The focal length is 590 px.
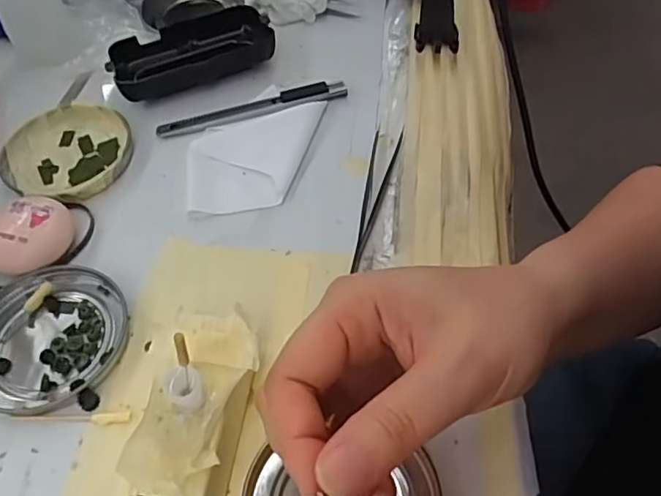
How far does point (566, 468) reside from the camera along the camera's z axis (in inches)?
14.84

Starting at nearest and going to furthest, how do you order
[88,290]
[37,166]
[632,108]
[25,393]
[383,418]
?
[383,418], [25,393], [88,290], [37,166], [632,108]

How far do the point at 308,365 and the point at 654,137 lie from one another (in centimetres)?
160.6

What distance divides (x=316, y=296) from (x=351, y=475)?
0.478 ft

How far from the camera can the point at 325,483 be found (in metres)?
0.167

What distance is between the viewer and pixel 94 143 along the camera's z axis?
1.266ft

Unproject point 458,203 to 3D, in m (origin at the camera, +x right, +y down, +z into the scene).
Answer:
(0.074, -0.026, 0.335)

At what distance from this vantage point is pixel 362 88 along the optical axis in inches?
15.75

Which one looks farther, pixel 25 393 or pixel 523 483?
pixel 25 393

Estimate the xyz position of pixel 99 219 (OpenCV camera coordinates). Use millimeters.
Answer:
(-135, -17, 347)

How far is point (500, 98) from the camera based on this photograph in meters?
0.400

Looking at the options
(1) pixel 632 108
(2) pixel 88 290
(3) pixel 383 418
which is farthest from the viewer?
(1) pixel 632 108

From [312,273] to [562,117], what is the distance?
1.302 metres

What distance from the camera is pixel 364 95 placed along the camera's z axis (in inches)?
15.59

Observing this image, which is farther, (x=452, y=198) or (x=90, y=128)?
(x=90, y=128)

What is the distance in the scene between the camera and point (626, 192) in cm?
34.0

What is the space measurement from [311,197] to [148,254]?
0.317 feet

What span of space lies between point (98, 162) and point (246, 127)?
9.6 centimetres

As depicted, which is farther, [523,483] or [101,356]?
[101,356]

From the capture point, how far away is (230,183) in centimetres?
35.4

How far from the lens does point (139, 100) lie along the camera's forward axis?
15.50 inches

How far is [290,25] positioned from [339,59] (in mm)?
55

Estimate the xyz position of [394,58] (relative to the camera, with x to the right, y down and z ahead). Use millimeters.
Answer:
(46, -136, 420)
